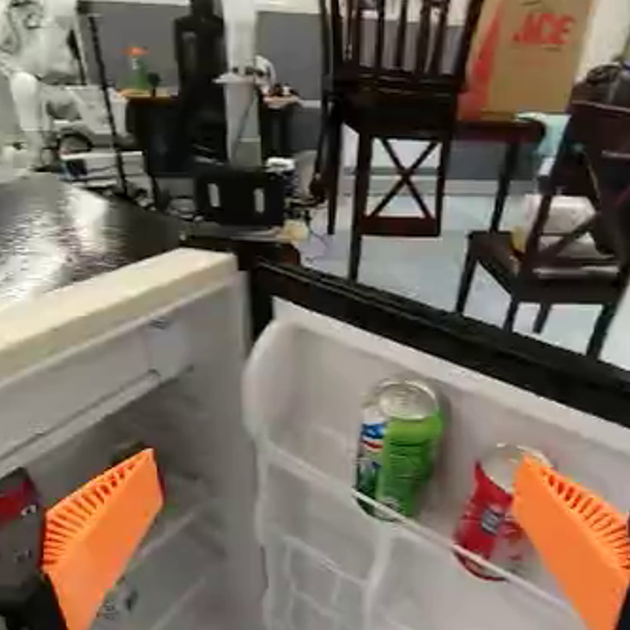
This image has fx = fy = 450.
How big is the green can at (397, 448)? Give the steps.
Physical span ≈ 10.9 cm
Edge pixels: (389, 508), (408, 379)
Span in the image = √((408 - 389)² + (508 - 379)²) = 130 px
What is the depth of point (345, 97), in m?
2.16
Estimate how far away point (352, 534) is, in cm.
46.2
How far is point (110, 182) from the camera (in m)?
2.19
